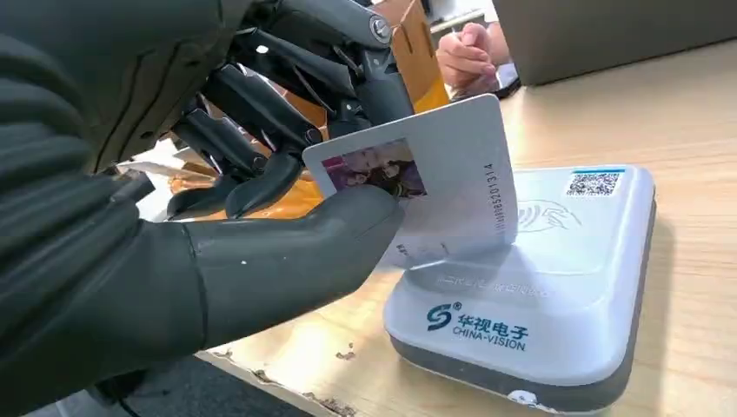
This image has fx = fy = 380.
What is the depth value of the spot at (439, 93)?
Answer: 269 millimeters
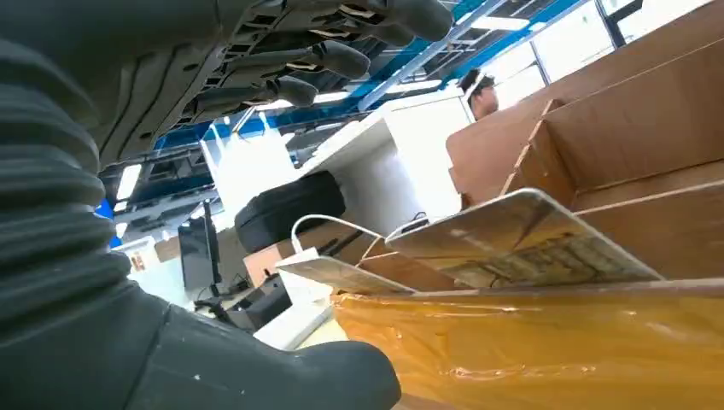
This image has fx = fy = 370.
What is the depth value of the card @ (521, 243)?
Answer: 93 millimeters
